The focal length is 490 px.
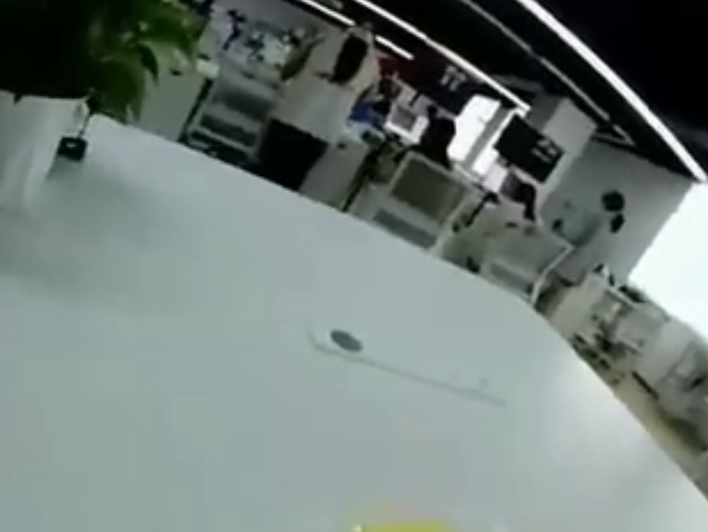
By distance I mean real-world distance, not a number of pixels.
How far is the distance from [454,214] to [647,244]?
148.04 inches

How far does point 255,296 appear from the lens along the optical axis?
0.548 m

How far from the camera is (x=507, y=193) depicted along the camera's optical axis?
368.9 cm

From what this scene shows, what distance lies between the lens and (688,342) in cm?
412.0

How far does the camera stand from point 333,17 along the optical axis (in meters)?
6.136

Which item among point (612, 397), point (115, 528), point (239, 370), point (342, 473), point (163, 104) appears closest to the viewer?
point (115, 528)

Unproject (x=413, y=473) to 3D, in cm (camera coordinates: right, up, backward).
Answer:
(4.7, -17.6, -38.6)

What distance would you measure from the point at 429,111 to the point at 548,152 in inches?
40.50

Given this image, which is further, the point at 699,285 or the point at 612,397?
the point at 699,285

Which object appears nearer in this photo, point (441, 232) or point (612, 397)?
point (612, 397)

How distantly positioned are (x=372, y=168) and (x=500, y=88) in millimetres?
4161

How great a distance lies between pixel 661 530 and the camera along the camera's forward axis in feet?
1.516

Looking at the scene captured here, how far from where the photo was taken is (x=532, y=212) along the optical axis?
329.1cm

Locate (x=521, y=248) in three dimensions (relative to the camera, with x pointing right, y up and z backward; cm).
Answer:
(110.8, 13.3, -312.1)

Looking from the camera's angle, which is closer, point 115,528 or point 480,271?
point 115,528

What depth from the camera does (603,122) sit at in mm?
5949

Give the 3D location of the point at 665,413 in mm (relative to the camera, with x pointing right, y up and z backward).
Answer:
(3110, -1422, -3976)

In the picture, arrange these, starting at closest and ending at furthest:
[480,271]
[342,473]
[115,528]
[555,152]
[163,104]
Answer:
[115,528], [342,473], [163,104], [480,271], [555,152]

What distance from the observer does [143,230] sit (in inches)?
21.96

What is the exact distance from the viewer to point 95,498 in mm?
228

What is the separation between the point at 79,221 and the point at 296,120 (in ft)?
7.422

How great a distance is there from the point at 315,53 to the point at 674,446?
410.4 centimetres

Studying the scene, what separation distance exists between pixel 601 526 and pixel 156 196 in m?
0.727
